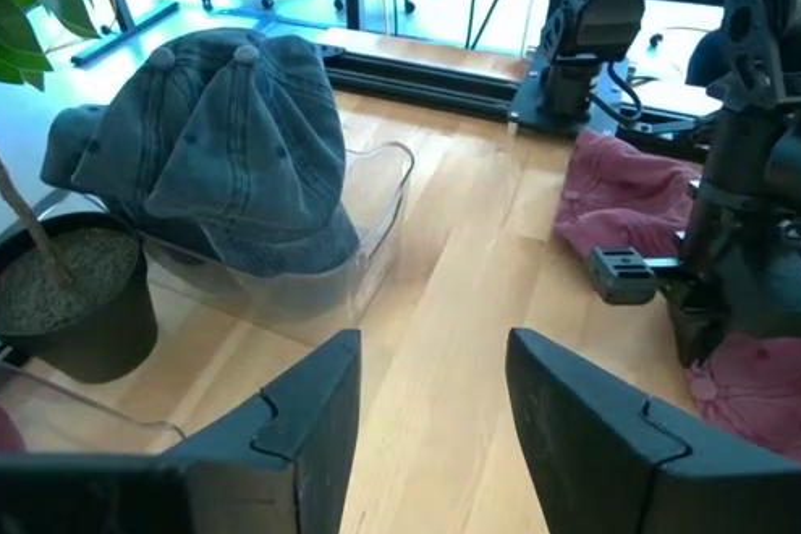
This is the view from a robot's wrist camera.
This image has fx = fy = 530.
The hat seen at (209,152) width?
16.1 cm

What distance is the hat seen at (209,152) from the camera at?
34.4 cm

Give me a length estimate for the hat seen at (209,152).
22.6 cm

